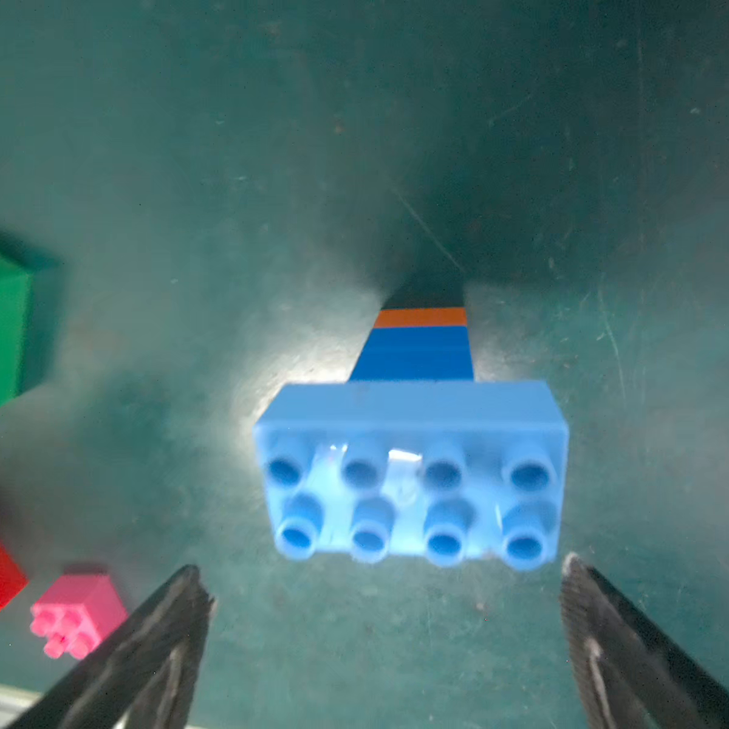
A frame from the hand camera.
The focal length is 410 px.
Input: How far left or right of the fingertips is the long light blue lego brick @ (423, 469)? A rough figure will do.
Output: 1 cm right
